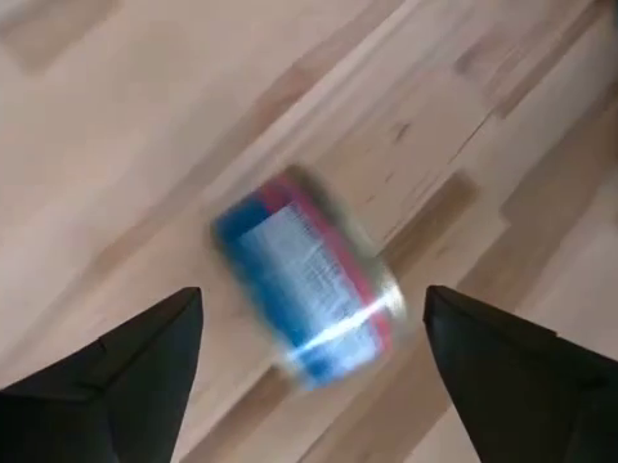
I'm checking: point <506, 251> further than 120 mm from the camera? Yes.
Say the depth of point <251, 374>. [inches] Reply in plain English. Along the camera's viewing axis, point <251, 374> is 8.1 in out.
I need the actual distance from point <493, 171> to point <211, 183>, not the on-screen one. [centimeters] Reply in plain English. In the real scene, point <493, 171> and point <211, 183> are separated by 15.8 cm, point to point.
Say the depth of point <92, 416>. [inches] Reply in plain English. The distance from the camera to point <92, 416> is 2.1 in.
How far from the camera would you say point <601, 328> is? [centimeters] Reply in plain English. Relative to the camera, point <601, 328> sits at a depth of 25.3 cm.
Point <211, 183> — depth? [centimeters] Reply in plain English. Along the camera's viewing axis, point <211, 183> is 20.7 cm out.
